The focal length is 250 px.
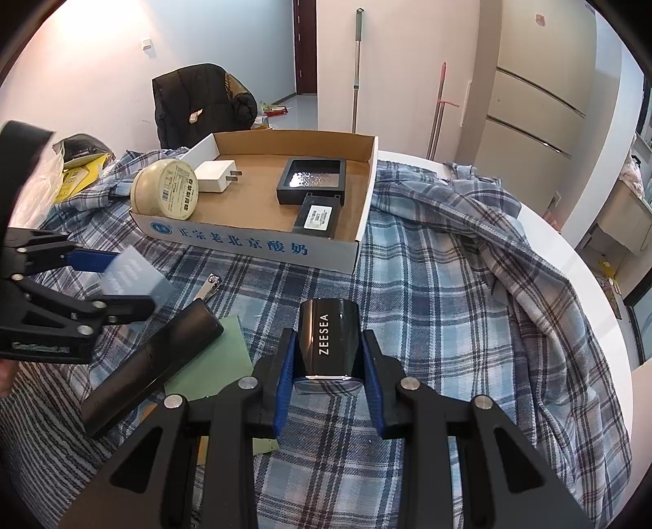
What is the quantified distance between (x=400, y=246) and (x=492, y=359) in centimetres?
12.6

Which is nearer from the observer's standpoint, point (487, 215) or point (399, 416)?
point (399, 416)

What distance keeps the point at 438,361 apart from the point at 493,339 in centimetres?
5.4

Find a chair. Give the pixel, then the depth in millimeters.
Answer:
[200,101], 1048 millimeters

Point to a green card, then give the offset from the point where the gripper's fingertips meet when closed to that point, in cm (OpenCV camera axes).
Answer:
(216, 358), offset (-7.2, 2.0, 1.7)

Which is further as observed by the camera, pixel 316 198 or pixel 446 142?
pixel 446 142

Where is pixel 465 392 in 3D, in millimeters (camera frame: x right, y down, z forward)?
(95, 82, 136)

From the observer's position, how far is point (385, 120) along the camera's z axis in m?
1.34

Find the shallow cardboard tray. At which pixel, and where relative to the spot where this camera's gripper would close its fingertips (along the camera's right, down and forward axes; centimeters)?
(253, 244), offset (-5.9, -5.9, 6.5)

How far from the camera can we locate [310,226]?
0.21m

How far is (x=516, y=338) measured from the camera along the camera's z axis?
0.16 meters

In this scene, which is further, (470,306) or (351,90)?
(351,90)

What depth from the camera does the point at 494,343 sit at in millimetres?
156

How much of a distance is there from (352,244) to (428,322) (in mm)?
81

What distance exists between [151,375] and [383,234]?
224mm

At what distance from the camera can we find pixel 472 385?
13.9 centimetres

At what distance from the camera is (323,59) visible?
3.706ft

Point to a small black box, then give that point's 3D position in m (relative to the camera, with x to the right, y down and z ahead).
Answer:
(320, 217), at (-0.004, -0.047, 0.215)

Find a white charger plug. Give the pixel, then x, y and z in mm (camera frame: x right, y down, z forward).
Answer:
(216, 175), at (-128, -114, 261)

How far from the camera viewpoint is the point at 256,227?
0.772ft

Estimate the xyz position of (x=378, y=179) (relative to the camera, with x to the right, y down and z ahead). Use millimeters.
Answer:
(62, -108, 274)

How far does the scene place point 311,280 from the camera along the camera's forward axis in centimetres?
19.8

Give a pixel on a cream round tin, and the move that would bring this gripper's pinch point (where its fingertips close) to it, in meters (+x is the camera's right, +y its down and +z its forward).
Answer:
(165,193), offset (-0.155, -0.112, 0.068)
